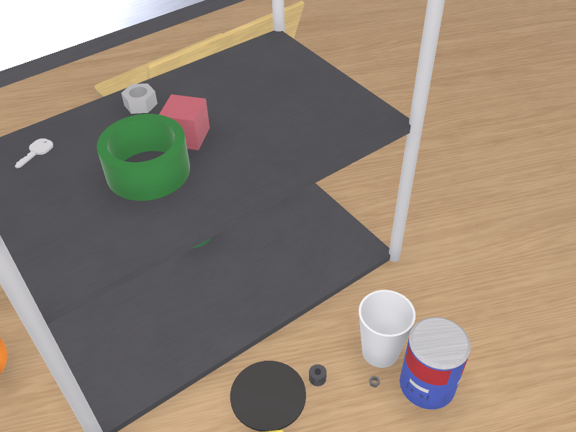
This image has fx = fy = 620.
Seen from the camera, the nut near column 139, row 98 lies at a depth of 0.810 m.
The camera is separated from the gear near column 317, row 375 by 0.827 m.
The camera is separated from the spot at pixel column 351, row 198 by 1.085 m.
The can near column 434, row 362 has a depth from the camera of 0.735 m.
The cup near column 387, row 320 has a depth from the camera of 0.862 m.
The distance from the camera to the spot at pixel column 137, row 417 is 0.806 m.
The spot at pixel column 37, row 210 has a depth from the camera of 0.699 m.
